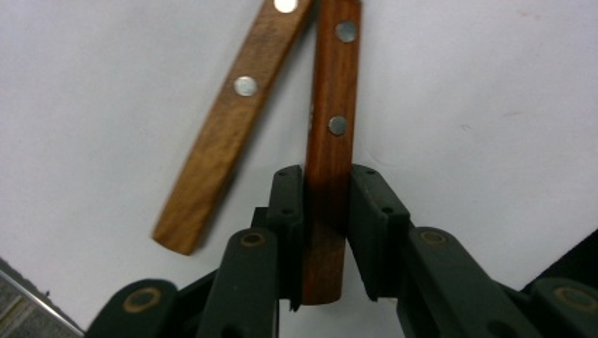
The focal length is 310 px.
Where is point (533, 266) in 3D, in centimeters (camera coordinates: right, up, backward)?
(8.7, -3.6, -11.3)

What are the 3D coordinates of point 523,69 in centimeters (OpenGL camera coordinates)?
(7.6, 3.4, -10.2)

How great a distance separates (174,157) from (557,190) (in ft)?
0.45

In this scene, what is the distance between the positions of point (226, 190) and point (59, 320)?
0.281 feet

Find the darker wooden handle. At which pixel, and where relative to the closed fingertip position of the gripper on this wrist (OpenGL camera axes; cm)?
[329, 141], offset (-0.1, 1.5, 2.7)

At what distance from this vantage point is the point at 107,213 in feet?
0.37

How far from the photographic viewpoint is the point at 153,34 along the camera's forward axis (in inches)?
4.01

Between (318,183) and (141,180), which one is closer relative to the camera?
(318,183)

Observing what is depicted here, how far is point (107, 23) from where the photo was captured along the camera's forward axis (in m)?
0.10

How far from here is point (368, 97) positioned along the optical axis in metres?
0.10

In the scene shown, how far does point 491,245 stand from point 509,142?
38 mm

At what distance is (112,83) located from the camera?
0.10 metres

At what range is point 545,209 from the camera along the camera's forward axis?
10.9cm

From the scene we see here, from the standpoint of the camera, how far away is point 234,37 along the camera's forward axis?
4.00 inches

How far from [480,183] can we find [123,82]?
130mm

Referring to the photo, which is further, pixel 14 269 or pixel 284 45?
pixel 14 269

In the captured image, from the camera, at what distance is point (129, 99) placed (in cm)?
10.5
